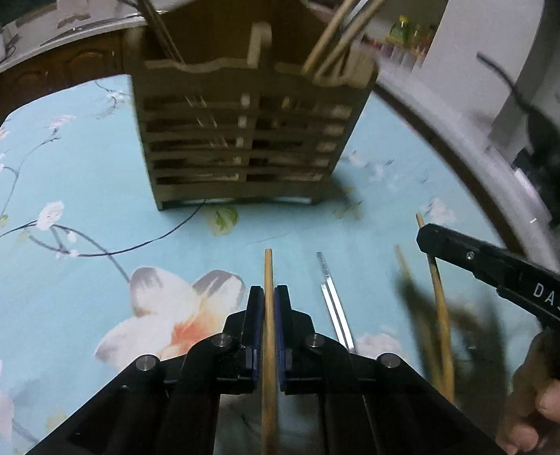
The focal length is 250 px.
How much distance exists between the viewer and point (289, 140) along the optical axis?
0.163 meters

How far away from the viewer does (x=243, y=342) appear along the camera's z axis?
78 mm

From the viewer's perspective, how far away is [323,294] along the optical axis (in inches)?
6.75

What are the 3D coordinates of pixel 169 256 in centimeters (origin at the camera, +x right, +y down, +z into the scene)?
(-7.8, 2.1, 16.1)

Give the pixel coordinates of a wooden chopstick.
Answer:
(269, 272)

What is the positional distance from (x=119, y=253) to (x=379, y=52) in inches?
46.59

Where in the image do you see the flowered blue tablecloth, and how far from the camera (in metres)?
(77, 192), 0.170 metres

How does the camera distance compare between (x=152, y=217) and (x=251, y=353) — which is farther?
(x=152, y=217)

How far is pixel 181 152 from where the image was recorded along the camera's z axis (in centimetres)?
14.7

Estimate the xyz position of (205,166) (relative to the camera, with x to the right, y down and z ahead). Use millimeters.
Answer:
(-52, -43, 163)

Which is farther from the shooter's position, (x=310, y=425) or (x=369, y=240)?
(x=369, y=240)

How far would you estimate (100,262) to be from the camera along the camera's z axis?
0.468ft

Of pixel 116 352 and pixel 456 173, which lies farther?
pixel 456 173

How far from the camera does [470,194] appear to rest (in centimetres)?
33.9

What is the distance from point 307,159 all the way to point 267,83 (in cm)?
7.2

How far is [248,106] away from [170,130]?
1.96 inches

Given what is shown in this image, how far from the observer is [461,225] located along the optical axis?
0.883 ft

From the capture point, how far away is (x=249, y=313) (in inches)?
3.79

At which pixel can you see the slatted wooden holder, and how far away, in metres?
(246, 144), 0.156 metres

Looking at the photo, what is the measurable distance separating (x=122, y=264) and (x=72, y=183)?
115 millimetres
